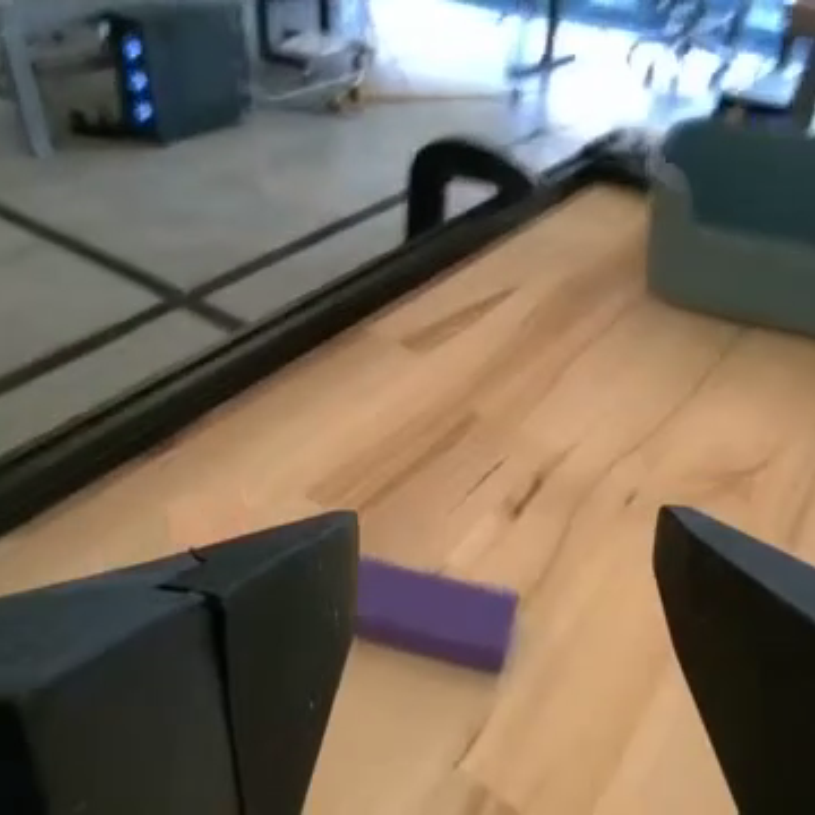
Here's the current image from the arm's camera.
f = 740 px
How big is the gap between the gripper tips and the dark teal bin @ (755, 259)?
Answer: 0.349 m
